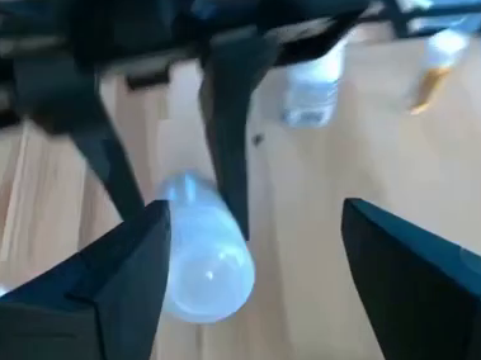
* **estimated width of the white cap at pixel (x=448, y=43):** 0.9 in
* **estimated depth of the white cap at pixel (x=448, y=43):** 10.2 in
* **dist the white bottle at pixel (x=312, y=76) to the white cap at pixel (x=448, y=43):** 3.4 in
